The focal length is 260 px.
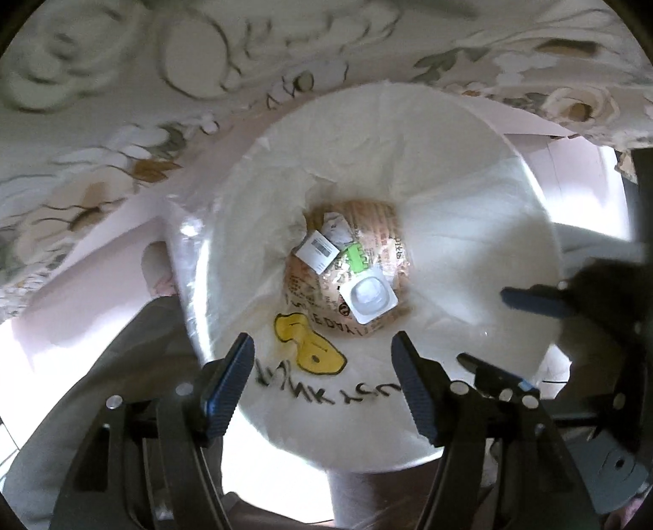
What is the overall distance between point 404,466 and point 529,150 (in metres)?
0.630

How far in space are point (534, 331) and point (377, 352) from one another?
192 millimetres

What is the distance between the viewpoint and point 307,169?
174 millimetres

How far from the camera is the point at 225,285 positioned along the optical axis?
0.449ft

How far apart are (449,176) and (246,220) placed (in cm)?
16.7

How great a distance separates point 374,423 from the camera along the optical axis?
180mm

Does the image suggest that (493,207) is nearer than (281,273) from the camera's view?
Yes

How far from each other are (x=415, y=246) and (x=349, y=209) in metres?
0.110

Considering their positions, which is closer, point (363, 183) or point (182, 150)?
point (182, 150)

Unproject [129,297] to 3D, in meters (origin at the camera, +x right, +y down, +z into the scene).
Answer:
(-0.356, 0.056, 0.369)

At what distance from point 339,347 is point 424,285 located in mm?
143

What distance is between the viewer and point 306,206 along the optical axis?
11.11 inches

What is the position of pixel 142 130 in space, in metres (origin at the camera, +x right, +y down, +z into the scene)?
(-0.064, -0.047, 0.064)

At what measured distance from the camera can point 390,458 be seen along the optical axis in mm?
139

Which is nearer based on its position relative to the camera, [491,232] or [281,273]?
[491,232]

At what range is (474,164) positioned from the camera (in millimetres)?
160

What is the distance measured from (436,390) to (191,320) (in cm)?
10.8

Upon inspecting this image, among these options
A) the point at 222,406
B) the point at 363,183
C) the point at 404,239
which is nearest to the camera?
the point at 222,406

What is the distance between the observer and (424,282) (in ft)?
1.126

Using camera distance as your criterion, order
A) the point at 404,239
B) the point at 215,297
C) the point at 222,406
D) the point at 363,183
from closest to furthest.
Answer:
the point at 222,406
the point at 215,297
the point at 363,183
the point at 404,239

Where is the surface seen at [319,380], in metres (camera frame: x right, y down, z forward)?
(-0.006, 0.110, 0.231)

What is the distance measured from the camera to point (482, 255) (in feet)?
0.719

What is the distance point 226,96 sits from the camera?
0.074m
